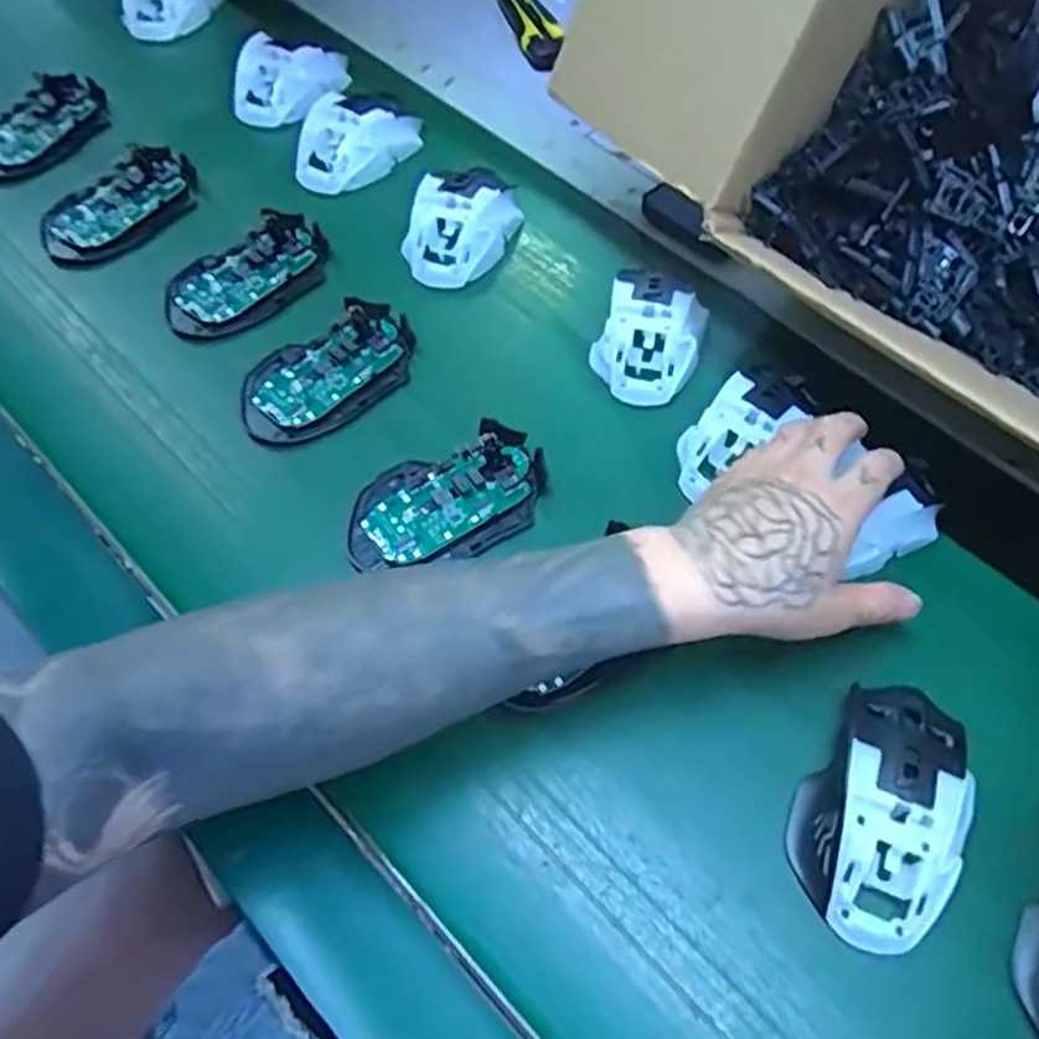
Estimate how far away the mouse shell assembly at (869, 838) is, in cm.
35.8
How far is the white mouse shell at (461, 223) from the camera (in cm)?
55.7
